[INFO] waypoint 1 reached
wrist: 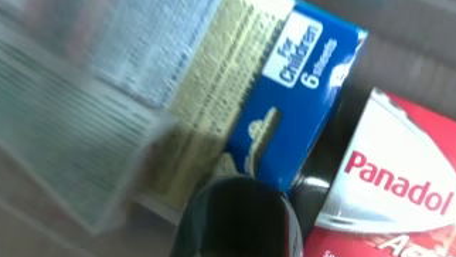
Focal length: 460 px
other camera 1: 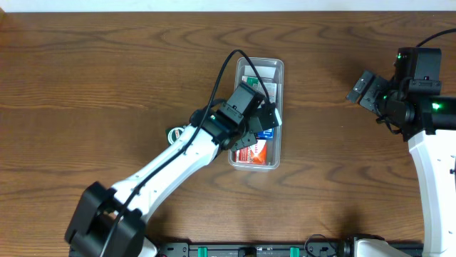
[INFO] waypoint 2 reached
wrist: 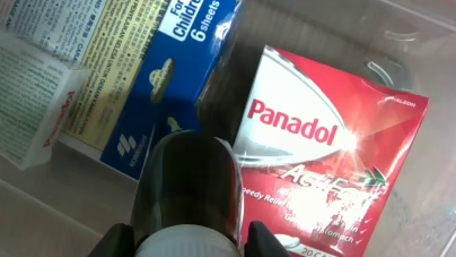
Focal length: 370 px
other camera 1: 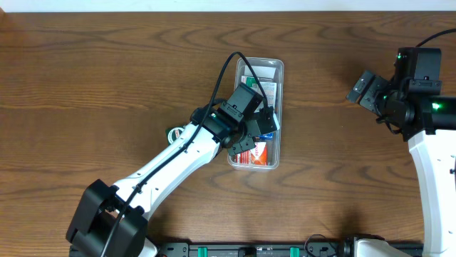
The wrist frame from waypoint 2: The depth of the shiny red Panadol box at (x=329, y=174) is 160 mm.
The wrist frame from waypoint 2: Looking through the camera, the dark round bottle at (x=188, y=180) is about 97 mm away.
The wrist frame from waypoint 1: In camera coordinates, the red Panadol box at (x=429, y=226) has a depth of 157 mm.
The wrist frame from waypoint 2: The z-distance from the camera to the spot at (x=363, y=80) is 158 mm.
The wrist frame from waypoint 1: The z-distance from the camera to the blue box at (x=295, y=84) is 172 mm.
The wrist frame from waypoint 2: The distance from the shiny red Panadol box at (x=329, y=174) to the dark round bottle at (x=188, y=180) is 82 mm.
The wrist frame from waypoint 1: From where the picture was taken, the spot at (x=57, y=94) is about 171 mm away.
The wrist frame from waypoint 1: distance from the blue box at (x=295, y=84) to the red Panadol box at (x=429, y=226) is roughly 68 mm
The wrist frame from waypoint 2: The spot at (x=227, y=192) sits 100 mm from the camera.
